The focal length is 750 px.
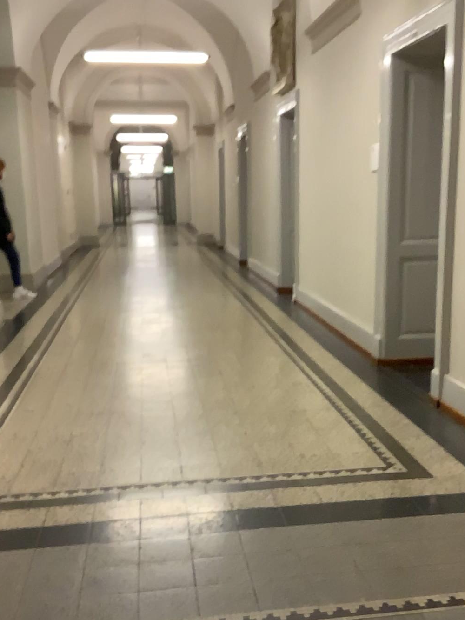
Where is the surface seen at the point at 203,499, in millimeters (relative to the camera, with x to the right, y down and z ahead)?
(-128, 842, 3305)

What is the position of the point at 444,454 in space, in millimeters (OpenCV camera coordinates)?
(1081, 737, 3761)

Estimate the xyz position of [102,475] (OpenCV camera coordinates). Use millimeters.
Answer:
(-625, 796, 3605)

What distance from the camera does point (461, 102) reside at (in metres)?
4.31

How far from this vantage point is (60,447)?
3.99m

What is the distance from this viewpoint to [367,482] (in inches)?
136

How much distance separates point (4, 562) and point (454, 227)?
10.1 ft

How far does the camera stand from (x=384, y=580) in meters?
2.59

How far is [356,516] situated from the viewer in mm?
3097

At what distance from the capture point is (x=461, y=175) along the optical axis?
14.2ft

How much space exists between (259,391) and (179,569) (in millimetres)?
2274

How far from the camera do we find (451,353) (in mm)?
4601

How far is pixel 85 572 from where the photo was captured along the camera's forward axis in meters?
2.69

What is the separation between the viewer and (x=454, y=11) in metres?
4.47
